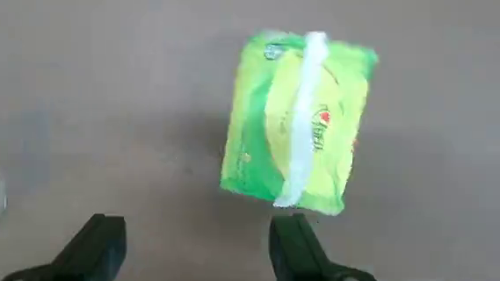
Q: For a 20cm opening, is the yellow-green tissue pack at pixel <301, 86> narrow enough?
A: Yes
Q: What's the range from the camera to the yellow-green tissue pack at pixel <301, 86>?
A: The estimated depth of the yellow-green tissue pack at pixel <301, 86> from the camera is 23.6cm.
